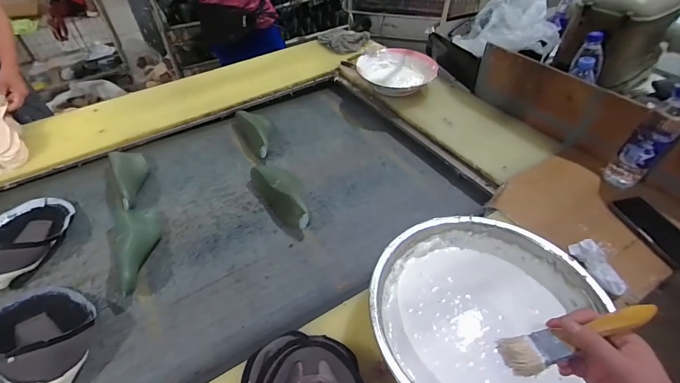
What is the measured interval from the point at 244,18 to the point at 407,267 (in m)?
1.29

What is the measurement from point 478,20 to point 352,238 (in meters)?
0.96

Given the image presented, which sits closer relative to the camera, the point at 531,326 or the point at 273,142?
the point at 531,326

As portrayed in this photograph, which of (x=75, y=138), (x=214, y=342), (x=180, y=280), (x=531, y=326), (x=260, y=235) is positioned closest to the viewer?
(x=531, y=326)

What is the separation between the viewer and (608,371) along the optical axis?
13.56 inches

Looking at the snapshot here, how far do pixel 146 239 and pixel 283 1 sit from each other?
5.730 ft

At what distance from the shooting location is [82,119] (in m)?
1.05

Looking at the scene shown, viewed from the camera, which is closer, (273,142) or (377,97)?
(273,142)

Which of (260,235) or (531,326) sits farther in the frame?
(260,235)

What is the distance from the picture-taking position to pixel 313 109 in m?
1.20

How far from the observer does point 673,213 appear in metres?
0.74

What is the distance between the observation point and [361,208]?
0.86 metres

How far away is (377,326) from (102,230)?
70.1 centimetres

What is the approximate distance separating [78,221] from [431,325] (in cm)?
83.9

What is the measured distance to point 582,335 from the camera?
1.184 ft

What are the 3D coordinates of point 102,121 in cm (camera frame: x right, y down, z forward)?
(-76.9, -22.6, 105.8)

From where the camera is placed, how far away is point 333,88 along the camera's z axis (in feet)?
4.18

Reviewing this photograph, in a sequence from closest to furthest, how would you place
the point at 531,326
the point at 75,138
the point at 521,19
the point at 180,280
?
the point at 531,326
the point at 180,280
the point at 75,138
the point at 521,19

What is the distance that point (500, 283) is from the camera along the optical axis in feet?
1.96

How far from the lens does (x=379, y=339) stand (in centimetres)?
47.9

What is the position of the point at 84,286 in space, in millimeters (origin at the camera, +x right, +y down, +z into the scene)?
(-535, 199, 687)

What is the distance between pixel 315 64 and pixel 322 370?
1.13 meters

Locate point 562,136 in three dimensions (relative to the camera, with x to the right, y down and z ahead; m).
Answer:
(0.625, -0.156, 1.000)
